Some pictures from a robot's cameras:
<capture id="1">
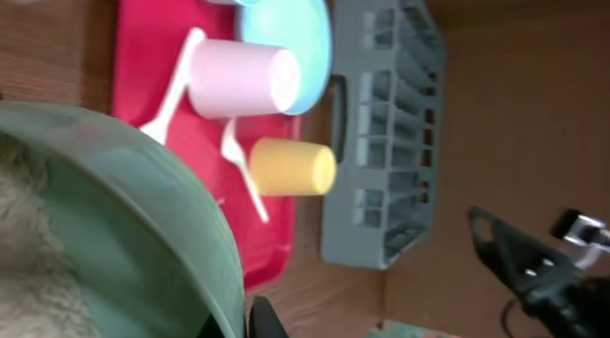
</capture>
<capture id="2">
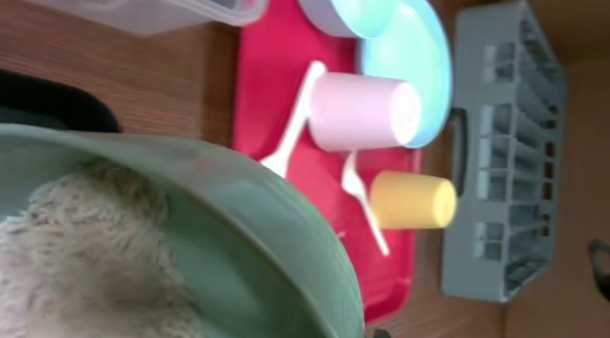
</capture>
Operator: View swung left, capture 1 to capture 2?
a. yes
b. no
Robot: a
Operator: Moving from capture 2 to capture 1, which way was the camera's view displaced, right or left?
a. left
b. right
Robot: b
